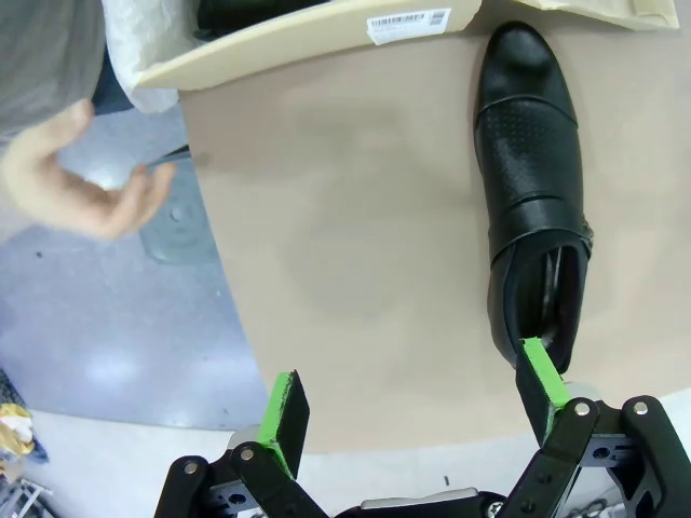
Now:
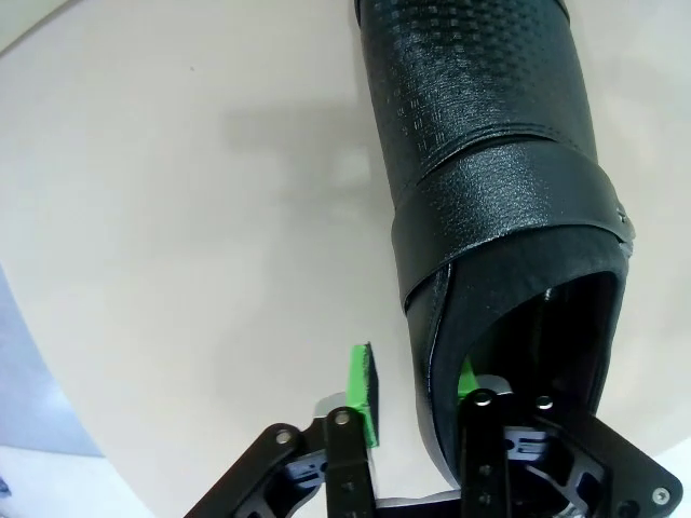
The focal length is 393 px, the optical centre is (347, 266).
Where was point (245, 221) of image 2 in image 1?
[404, 218]
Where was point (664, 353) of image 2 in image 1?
[640, 318]
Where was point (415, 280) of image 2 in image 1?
[498, 249]
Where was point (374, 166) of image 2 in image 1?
[473, 194]
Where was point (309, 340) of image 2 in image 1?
[429, 286]
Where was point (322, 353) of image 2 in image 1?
[435, 294]
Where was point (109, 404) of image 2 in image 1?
[282, 330]
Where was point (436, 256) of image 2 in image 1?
[509, 239]
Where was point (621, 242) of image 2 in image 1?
[581, 237]
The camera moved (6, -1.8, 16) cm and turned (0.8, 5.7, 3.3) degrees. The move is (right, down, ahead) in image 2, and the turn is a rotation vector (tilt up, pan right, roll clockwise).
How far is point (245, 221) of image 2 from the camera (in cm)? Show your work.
Match in image 1: (404, 218)
Lens distortion: small
Corrected for the turn = (404, 218) rotated by (-0.8, -5.7, -3.3) degrees = (362, 222)
Shift in x = 362 - 245 = 117 px
Pixels from centre = 362 - 347 = 15 px
Depth = (focal length * move right - pixels from centre * move ahead) / shift = (393 * 6 - 15 * 16) / 117 = (2358 - 240) / 117 = 2118 / 117 = 18.1 cm
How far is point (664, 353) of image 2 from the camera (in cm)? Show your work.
Match in image 1: (640, 318)
Lens distortion: too large to triangulate
Depth ≈ 21.1 cm
